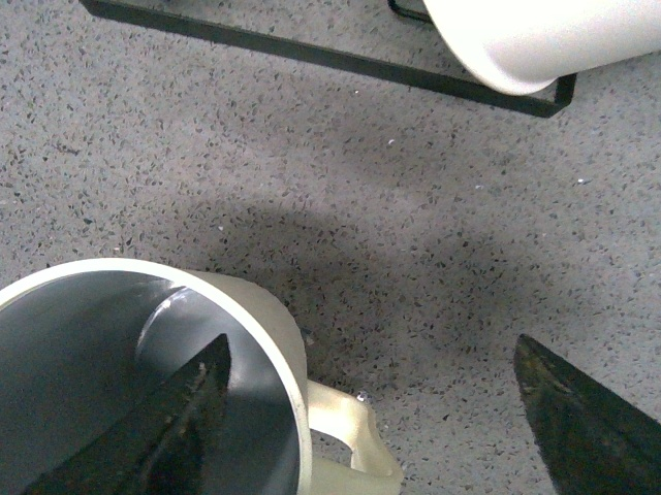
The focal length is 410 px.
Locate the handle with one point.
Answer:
(347, 439)

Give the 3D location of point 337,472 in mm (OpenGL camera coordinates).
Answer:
(1, -52, -97)

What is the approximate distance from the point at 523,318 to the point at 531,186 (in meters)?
0.062

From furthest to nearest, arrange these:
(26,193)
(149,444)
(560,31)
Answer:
(26,193) → (560,31) → (149,444)

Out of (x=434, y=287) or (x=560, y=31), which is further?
(x=434, y=287)

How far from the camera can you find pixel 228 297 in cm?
8.7

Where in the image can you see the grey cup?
(114, 351)

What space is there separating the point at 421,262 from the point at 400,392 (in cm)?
5.8

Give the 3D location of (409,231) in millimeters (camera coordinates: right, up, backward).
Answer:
(35, 10, -187)

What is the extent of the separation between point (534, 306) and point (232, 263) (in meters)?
0.138

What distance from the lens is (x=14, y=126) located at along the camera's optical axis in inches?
7.17

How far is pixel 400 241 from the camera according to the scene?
0.186 meters

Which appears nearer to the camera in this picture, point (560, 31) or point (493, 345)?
point (560, 31)

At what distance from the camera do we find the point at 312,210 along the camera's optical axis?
0.185m

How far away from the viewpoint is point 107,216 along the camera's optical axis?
181 millimetres

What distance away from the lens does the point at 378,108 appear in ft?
0.627

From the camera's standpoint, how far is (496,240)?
188mm

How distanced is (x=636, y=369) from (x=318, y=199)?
0.165 m

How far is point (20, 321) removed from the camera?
9.1cm
